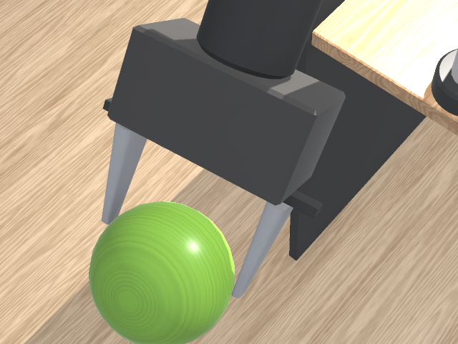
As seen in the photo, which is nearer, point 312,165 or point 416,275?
point 312,165

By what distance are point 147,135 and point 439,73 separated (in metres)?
0.588

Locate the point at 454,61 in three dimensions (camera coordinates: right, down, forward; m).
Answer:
(0.260, -0.127, 0.845)

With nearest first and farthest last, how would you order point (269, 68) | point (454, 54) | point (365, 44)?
point (269, 68) < point (454, 54) < point (365, 44)

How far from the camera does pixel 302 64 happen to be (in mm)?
1003

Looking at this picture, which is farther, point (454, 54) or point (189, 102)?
point (454, 54)

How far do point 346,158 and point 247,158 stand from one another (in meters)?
1.101

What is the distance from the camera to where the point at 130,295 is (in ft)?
1.206

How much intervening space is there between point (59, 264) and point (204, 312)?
128.7 centimetres

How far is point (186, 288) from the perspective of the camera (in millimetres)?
366

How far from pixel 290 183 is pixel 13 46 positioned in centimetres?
172.8

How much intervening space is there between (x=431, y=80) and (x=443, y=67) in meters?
0.036

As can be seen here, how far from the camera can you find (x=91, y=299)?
5.113 ft

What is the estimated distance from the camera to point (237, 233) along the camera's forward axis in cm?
161.5

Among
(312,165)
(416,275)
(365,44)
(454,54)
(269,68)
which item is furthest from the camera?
(416,275)

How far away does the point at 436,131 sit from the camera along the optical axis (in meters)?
1.717

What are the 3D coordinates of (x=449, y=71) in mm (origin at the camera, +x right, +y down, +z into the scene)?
(259, -118, 862)

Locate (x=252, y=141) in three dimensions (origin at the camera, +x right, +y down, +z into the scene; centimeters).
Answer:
(1.1, -1.4, 33.6)

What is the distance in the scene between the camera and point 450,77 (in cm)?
85.7

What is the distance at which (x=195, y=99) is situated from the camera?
34.2 cm

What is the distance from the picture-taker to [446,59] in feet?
2.857

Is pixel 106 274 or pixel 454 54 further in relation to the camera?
pixel 454 54

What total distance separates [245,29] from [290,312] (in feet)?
4.098
